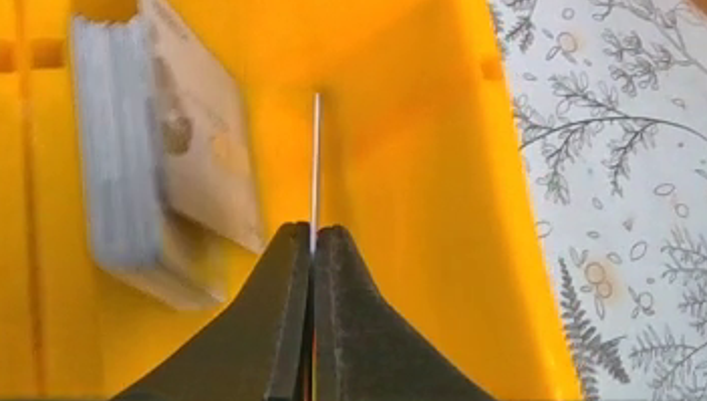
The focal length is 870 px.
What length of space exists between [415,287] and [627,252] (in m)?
0.12

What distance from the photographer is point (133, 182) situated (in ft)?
0.57

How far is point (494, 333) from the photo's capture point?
0.720ft

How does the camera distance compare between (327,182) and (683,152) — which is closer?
(327,182)

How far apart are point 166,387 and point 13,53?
117 millimetres

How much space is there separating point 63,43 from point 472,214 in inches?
4.29

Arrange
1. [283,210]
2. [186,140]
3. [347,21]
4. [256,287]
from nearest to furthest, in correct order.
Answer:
[256,287] → [186,140] → [347,21] → [283,210]

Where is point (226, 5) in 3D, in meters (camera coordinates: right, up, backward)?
(-0.033, 0.051, -0.221)

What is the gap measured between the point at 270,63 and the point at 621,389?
171 mm

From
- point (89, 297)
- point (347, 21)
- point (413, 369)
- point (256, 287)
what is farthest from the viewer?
point (347, 21)

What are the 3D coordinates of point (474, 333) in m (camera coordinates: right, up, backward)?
(0.031, -0.034, -0.226)

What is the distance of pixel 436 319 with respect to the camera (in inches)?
9.40

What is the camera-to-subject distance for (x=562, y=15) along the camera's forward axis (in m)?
0.35

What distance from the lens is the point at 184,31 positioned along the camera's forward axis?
0.715 ft

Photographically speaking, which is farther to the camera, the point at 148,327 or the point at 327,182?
the point at 327,182

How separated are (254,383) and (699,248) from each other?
0.31 meters

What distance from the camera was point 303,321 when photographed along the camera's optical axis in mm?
103

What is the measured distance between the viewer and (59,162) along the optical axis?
6.63 inches

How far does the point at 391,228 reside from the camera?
25.9 centimetres

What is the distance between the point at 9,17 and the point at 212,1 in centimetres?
5.7

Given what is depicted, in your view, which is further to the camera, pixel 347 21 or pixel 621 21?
pixel 621 21

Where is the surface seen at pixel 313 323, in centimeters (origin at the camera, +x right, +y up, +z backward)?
(-0.5, -1.4, -10.4)

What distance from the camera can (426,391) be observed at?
82mm
